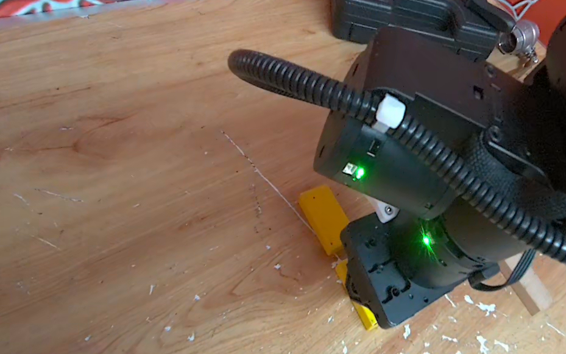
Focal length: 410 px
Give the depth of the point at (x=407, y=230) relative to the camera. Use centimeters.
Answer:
It's 24.6 cm away.
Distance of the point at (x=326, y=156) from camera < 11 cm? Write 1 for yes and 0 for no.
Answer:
0
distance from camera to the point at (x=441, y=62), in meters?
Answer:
About 0.163 m.
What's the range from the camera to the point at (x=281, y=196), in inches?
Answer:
15.9 in or so.
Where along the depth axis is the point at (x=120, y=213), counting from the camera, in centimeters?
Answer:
It's roughly 37.6 cm from the lens.
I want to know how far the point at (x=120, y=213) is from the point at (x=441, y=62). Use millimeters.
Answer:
I get 295 mm.
